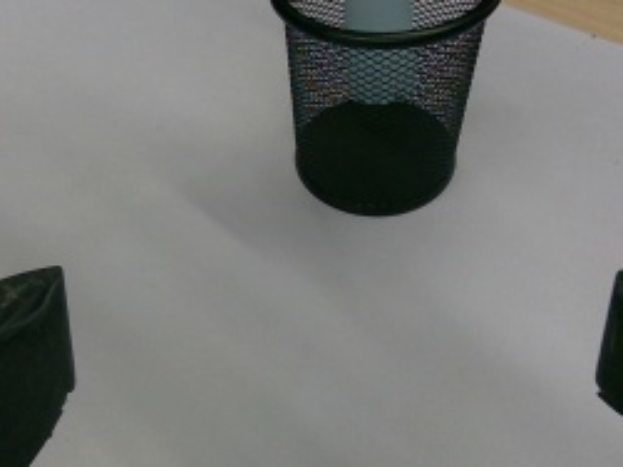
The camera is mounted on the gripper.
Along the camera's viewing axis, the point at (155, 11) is 390 mm out.
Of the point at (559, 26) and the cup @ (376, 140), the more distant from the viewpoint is the point at (559, 26).
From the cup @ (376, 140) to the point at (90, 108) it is 194 mm.
